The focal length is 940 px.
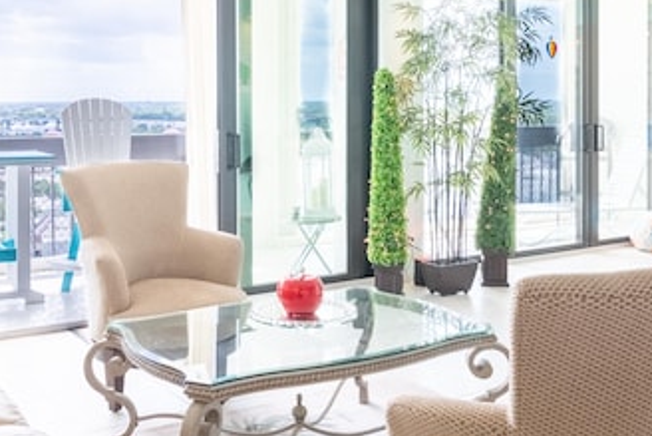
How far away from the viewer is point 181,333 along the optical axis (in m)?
3.46

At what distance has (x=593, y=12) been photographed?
7970 mm

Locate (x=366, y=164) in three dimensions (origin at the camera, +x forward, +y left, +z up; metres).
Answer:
(6.59, -0.29, 0.38)

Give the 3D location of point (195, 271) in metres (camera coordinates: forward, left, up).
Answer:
(4.56, 0.62, -0.25)

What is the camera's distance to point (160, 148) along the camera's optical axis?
6515 mm

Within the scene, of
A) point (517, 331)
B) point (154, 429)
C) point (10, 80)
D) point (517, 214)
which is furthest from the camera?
point (517, 214)

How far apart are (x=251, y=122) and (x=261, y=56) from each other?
440 mm

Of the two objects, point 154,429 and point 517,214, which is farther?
point 517,214

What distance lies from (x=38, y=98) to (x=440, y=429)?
15.4 feet

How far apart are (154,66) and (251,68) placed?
2.47 ft

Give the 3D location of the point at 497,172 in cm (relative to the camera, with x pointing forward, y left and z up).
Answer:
(643, -118, 32)

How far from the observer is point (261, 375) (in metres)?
2.94

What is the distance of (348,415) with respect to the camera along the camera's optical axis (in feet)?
13.0

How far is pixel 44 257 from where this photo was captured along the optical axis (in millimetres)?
6556

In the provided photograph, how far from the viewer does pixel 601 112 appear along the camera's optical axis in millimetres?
8119

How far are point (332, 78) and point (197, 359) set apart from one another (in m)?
3.67

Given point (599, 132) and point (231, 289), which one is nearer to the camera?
point (231, 289)

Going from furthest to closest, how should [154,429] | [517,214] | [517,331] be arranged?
[517,214] > [154,429] > [517,331]

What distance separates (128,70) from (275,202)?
1323 millimetres

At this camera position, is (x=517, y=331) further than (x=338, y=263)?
No

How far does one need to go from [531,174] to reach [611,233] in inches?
42.9

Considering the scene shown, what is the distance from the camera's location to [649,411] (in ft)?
6.51

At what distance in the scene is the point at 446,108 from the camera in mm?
6268
